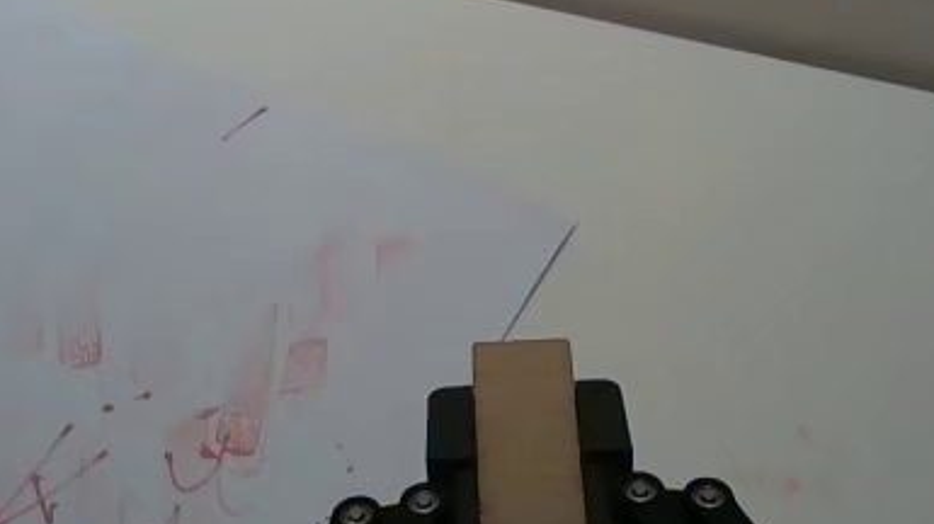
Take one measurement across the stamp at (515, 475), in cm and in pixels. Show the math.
True size ≈ 1.6 cm
Edge pixels: (477, 478), (581, 472)
Size in the image = √((581 − 477)² + (478 − 472)²) = 104 px
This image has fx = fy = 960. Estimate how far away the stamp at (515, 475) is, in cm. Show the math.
Depth = focal length × true size / size in the image = 960 × 1.6 / 104 = 14.8 cm
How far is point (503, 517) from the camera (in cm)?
14.5
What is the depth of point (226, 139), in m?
0.354
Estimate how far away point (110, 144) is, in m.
0.352
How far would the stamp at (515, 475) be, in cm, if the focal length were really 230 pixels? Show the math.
Depth = focal length × true size / size in the image = 230 × 1.6 / 104 = 3.5 cm
